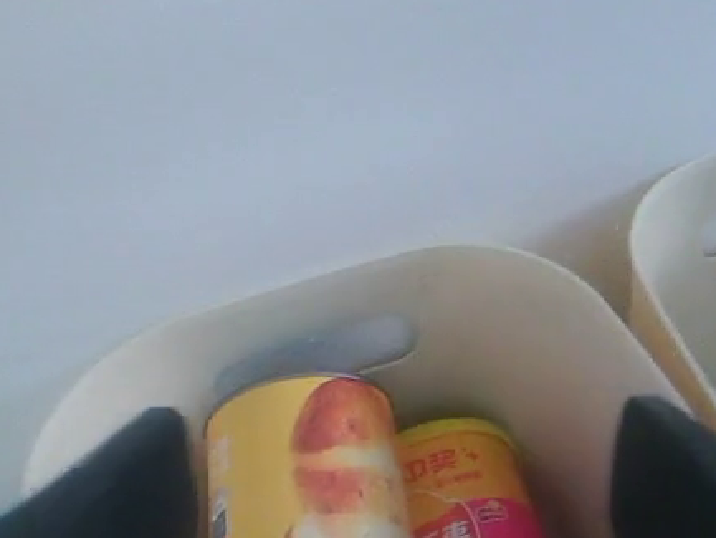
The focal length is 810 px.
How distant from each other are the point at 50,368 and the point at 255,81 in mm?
126

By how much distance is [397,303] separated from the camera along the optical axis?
297 mm

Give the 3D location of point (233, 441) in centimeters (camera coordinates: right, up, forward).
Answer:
(-4.2, -5.8, 27.7)

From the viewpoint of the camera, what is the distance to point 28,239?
10.40 inches

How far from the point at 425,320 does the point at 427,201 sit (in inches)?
1.81

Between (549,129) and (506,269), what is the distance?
53 millimetres

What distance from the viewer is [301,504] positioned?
258mm

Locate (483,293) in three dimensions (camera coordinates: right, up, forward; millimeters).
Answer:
(46, -9, 294)

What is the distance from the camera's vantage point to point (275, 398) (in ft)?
0.92

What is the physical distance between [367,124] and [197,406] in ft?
0.37

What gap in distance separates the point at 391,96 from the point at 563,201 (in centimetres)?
9.1

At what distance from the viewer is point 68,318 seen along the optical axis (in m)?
0.28

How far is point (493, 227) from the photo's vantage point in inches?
12.36

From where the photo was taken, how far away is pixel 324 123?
0.874ft

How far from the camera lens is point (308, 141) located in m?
0.27

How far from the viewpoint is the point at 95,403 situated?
28.0 centimetres

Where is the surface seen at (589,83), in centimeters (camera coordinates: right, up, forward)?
(8.1, 6.5, 28.2)

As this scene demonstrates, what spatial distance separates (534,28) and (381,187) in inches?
2.89

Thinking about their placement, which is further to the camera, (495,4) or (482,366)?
(482,366)
